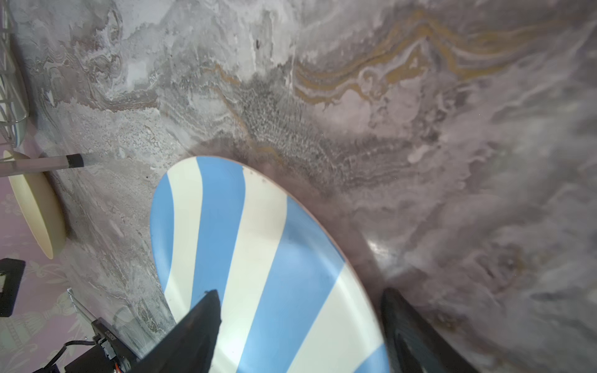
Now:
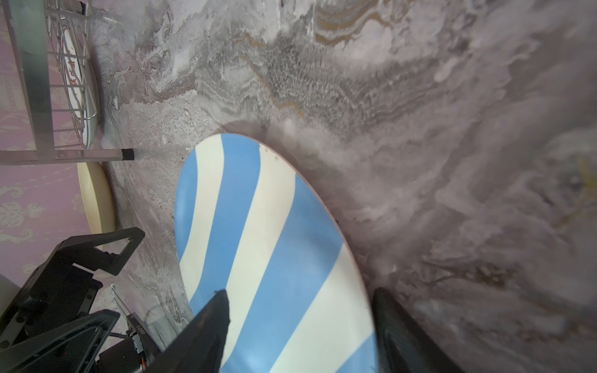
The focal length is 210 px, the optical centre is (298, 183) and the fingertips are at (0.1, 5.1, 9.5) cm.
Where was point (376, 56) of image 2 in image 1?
[356, 125]
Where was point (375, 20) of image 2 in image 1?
[355, 91]
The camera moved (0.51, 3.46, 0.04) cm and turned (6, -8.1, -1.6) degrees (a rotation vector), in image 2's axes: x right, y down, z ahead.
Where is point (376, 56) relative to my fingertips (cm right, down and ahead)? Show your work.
In image 1: (356, 125)
Lens distortion: small
With the camera's turn undone = (356, 125) rotated by (-6, 8.1, 1.6) degrees = (389, 148)
Shift in y = 148 - 56 = 92 px
Pixels from centre = 148 - 183 = -35 px
Depth = (focal length * move down - pixels from centre * move ahead) / shift = (210 * 3.46 - (-35) * 0.04) / 92 = (726.6 - (-1.4)) / 92 = 728 / 92 = 7.9 cm
Right of the camera ≈ 2.9 cm
Down from the camera ≈ -4.4 cm
From the fingertips = (right, down, depth) - fingertips = (2.9, -4.4, 7.9) - (0.1, 5.1, 9.5) = (2.8, -9.5, -1.6) cm
Between the fingers? no
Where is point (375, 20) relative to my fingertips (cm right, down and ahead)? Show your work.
In image 1: (355, 91)
Lens distortion: small
With the camera's turn undone = (355, 91) rotated by (-6, 8.1, 1.6) degrees = (388, 114)
Shift in y = 114 - 20 = 94 px
Pixels from centre = 114 - 183 = -69 px
Depth = (focal length * move down - pixels from centre * move ahead) / shift = (210 * 3.46 - (-69) * 0.04) / 94 = (726.6 - (-2.76)) / 94 = 729.36 / 94 = 7.8 cm
Right of the camera ≈ 2.8 cm
Down from the camera ≈ -5.6 cm
From the fingertips = (right, down, depth) - fingertips = (2.8, -5.6, 7.8) - (0.1, 5.1, 9.5) = (2.7, -10.7, -1.7) cm
Between the fingers? no
